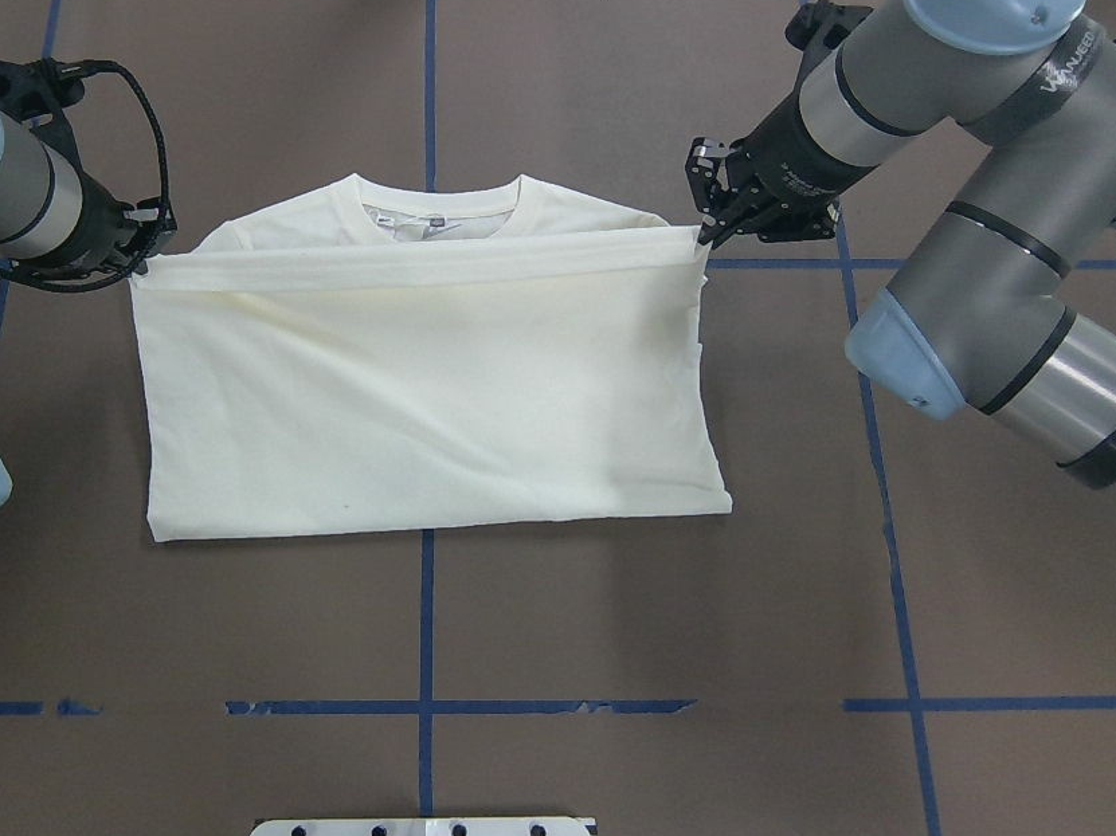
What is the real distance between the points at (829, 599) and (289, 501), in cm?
46.3
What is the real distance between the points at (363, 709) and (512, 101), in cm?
60.9
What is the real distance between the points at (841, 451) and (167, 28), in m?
0.794
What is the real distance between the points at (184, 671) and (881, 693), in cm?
56.7
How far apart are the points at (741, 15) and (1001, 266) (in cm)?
59.0
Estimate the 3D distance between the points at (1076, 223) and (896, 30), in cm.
14.2
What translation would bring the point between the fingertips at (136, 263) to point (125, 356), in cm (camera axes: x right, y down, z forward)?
-3.5, 7.6, 7.4
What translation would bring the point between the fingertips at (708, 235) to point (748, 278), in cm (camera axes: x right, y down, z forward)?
6.9, 2.4, 11.1
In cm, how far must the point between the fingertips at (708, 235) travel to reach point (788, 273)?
15.8
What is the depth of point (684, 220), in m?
0.920
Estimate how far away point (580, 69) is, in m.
0.979
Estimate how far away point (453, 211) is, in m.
0.912
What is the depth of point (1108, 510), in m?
0.822
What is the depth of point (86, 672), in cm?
76.3
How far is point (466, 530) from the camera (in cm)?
80.4
